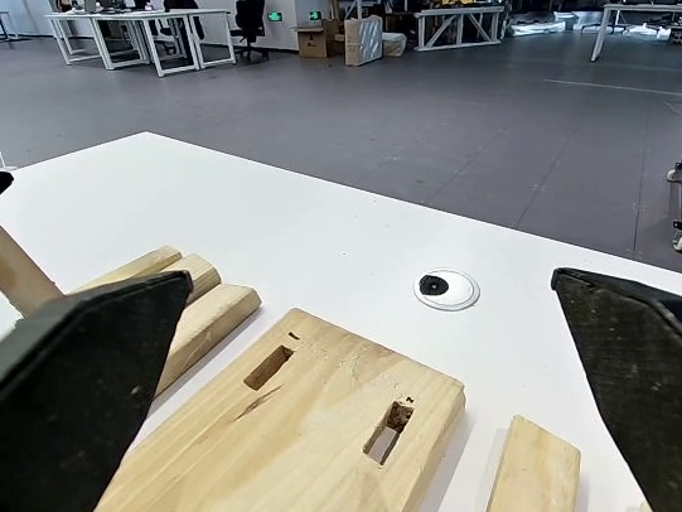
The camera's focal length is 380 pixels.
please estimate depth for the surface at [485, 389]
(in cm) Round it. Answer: 25 centimetres
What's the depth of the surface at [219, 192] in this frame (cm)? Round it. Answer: 54 centimetres
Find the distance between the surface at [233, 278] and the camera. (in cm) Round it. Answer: 37 centimetres
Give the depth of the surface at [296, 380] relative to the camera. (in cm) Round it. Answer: 24 centimetres
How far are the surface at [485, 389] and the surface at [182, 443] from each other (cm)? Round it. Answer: 19 centimetres
